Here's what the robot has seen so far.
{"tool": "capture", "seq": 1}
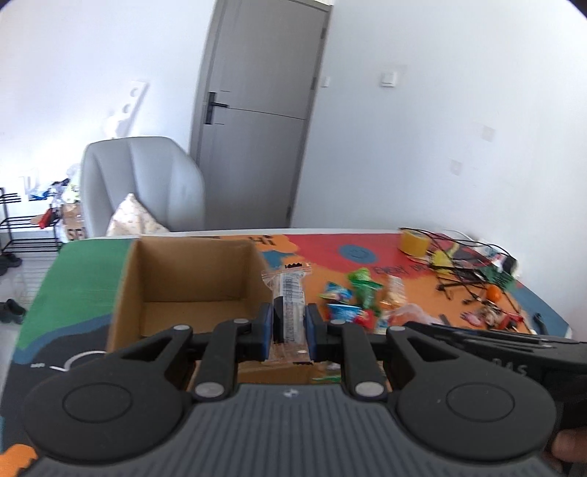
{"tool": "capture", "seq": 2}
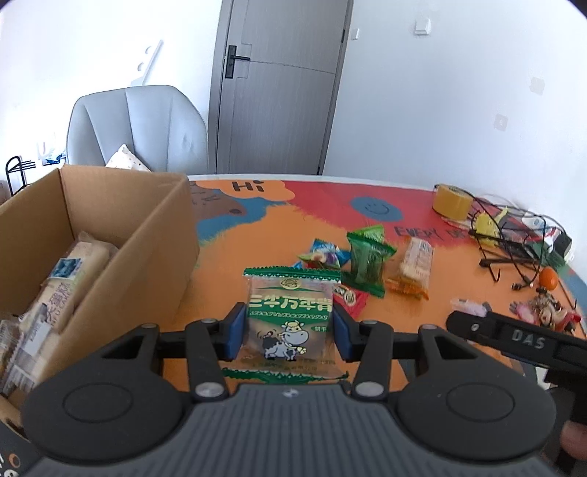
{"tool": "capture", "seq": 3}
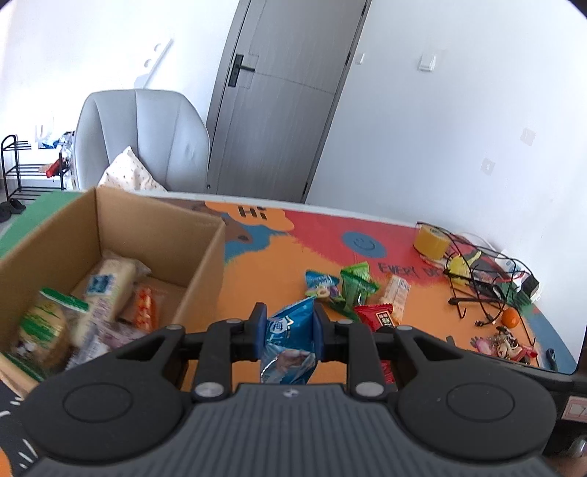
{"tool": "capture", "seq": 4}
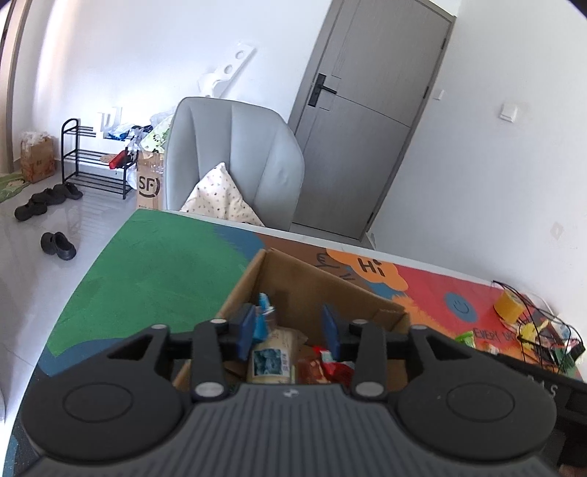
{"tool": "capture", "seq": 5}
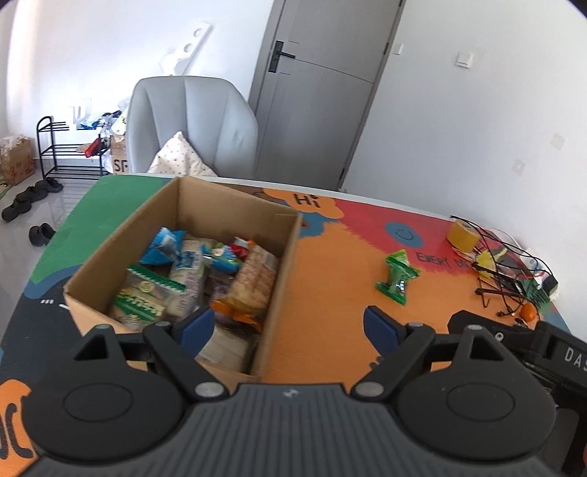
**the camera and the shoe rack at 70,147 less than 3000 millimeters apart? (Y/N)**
Y

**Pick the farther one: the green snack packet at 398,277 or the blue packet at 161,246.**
The green snack packet is further.

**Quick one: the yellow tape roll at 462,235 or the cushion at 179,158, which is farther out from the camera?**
The cushion is further away.

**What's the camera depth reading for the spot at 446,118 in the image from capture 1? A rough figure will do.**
About 904 millimeters.

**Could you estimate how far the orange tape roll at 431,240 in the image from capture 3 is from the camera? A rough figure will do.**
It's roughly 540 millimeters from the lens.

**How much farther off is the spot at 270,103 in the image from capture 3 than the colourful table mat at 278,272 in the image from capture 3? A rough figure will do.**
That's about 1323 millimeters.

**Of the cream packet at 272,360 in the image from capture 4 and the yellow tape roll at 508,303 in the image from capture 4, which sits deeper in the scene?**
The farther one is the yellow tape roll.

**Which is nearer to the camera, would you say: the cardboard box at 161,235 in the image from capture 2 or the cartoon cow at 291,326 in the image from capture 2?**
That would be the cartoon cow.

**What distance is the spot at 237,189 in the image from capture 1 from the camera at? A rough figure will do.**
Approximately 2018 millimeters.

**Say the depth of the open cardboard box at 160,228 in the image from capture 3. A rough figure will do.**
Depth: 252 millimeters.

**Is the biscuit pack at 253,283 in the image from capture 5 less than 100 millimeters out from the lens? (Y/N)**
N

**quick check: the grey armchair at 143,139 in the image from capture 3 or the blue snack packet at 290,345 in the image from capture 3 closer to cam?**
The blue snack packet is closest.

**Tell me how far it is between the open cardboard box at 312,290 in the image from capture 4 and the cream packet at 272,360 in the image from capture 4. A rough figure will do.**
Roughly 75 millimeters in a straight line.

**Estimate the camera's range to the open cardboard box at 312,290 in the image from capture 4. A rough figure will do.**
It's 255 millimeters away.

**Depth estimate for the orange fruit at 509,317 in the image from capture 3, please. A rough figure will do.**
Close to 394 millimeters.

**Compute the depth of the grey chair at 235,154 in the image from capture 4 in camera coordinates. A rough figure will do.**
804 millimeters or so.

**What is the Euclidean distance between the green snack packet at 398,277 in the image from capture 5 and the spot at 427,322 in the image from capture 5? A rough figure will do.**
Close to 85 millimeters.

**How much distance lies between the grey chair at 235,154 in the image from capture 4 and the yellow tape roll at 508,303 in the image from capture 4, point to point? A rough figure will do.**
It's about 865 millimeters.

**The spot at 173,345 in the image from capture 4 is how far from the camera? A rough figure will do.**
Depth: 90 millimeters.

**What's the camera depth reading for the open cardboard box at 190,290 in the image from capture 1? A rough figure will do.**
The open cardboard box at 190,290 in the image from capture 1 sits about 348 millimeters away.

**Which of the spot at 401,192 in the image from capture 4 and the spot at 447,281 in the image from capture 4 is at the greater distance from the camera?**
The more distant is the spot at 401,192 in the image from capture 4.

